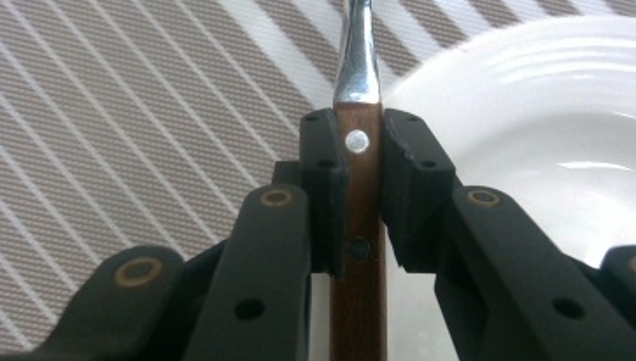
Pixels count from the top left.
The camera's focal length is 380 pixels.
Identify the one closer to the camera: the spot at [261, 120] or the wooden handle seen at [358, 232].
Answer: wooden handle seen at [358, 232]
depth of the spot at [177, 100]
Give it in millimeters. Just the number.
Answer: 146
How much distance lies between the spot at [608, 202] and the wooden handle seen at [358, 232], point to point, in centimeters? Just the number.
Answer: 11.3
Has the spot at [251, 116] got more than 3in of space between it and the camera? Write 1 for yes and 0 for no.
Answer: 1
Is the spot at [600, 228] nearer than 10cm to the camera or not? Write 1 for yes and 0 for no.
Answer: 0
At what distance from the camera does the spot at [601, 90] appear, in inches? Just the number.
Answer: 4.9
